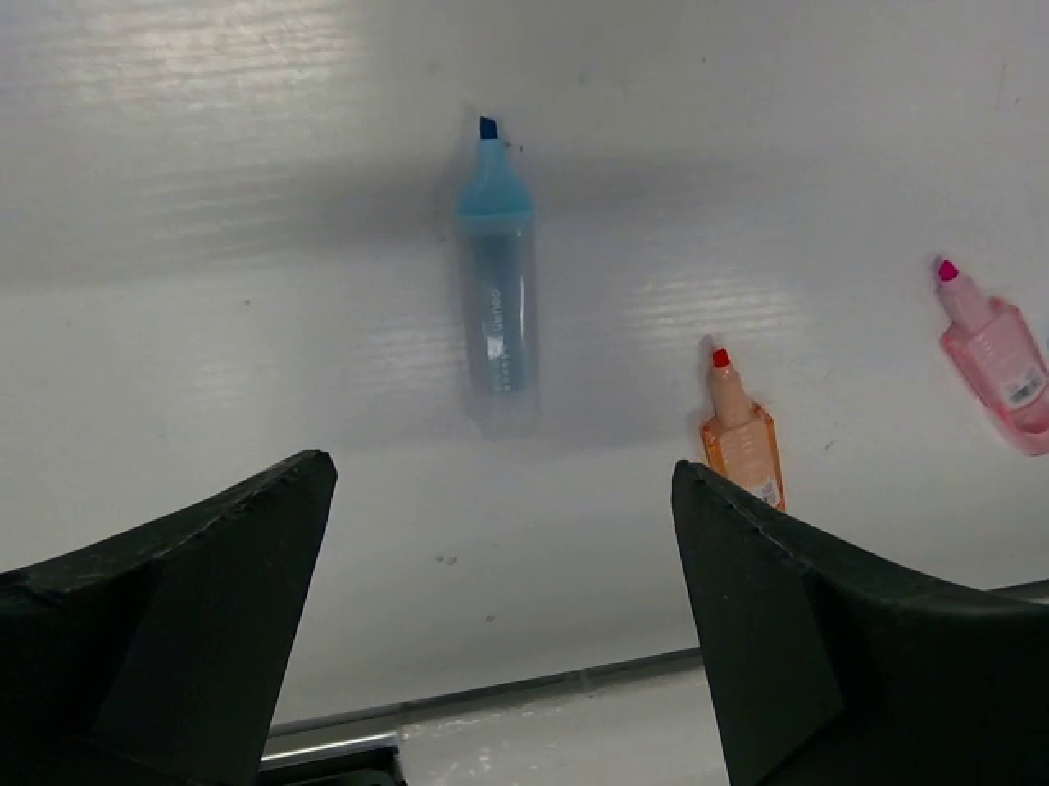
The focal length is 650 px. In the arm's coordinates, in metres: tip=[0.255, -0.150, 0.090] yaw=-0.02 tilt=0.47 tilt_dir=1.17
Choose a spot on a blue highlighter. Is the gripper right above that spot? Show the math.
Blue highlighter: pixel (497, 212)
Going straight down, the gripper lands at: (465, 348)
Error right in the picture ≈ 0.011 m
Error up in the picture ≈ 0.046 m
Picture right, in the arm's axes = (cos(yaw), sin(yaw)) = (cos(-0.02), sin(-0.02)) = (1.000, -0.020)
Picture up, in the arm's axes = (-sin(yaw), cos(yaw)) = (0.020, 1.000)
Move = error right × picture right + error up × picture up = 0.011 × (1.000, -0.020) + 0.046 × (0.020, 1.000) = (0.012, 0.046) m
Goal = tip + move = (0.255, -0.150) + (0.012, 0.046) = (0.267, -0.104) m
Distance to move = √(0.012² + 0.046²) = 0.048 m
Lined up (within 0.02 m)? 0.048 ≥ 0.02, so no
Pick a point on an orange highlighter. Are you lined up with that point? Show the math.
Orange highlighter: pixel (738, 438)
Going straight down, the gripper lands at: (465, 348)
Error right in the picture ≈ 0.101 m
Error up in the picture ≈ -0.038 m
Picture right, in the arm's axes = (cos(yaw), sin(yaw)) = (cos(-0.02), sin(-0.02)) = (1.000, -0.020)
Picture up, in the arm's axes = (-sin(yaw), cos(yaw)) = (0.020, 1.000)
Move = error right × picture right + error up × picture up = 0.101 × (1.000, -0.020) + (-0.038) × (0.020, 1.000) = (0.100, -0.040) m
Goal = tip + move = (0.255, -0.150) + (0.100, -0.040) = (0.355, -0.190) m
Distance to move = √(0.100² + (-0.040)²) = 0.108 m
Lined up (within 0.02 m)? 0.108 ≥ 0.02, so no
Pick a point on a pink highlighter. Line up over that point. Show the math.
Pink highlighter: pixel (989, 343)
Going straight down, the gripper lands at: (465, 348)
Error right in the picture ≈ 0.195 m
Error up in the picture ≈ -0.004 m
Picture right, in the arm's axes = (cos(yaw), sin(yaw)) = (cos(-0.02), sin(-0.02)) = (1.000, -0.020)
Picture up, in the arm's axes = (-sin(yaw), cos(yaw)) = (0.020, 1.000)
Move = error right × picture right + error up × picture up = 0.195 × (1.000, -0.020) + (-0.004) × (0.020, 1.000) = (0.195, -0.008) m
Goal = tip + move = (0.255, -0.150) + (0.195, -0.008) = (0.450, -0.158) m
Distance to move = √(0.195² + (-0.008)²) = 0.195 m
Lined up already (within 0.02 m)? 0.195 ≥ 0.02, so no
